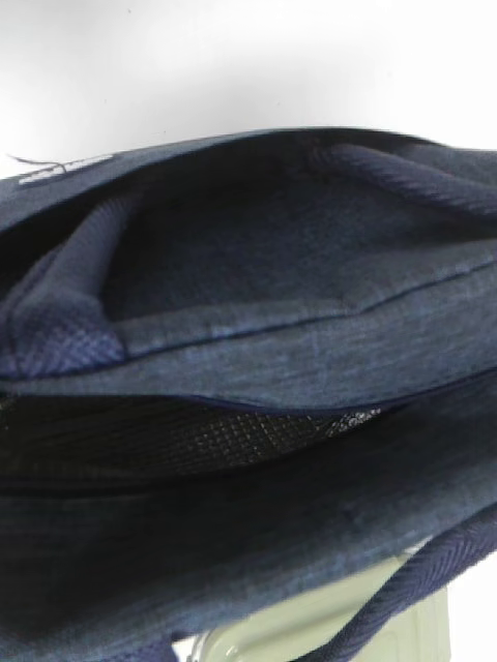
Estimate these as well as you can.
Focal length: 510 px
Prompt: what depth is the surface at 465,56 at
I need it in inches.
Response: ~12.7 inches

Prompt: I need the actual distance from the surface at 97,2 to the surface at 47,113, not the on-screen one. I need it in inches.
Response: ~2.8 inches

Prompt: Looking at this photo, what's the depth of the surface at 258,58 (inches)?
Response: ~12.1 inches

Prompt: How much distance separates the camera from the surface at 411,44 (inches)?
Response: ~12.5 inches

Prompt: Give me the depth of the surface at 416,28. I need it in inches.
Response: ~12.5 inches

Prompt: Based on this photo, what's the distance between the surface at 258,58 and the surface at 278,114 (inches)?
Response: ~1.3 inches

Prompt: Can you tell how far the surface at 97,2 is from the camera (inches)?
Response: ~11.6 inches

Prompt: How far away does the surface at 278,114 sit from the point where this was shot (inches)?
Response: ~12.3 inches

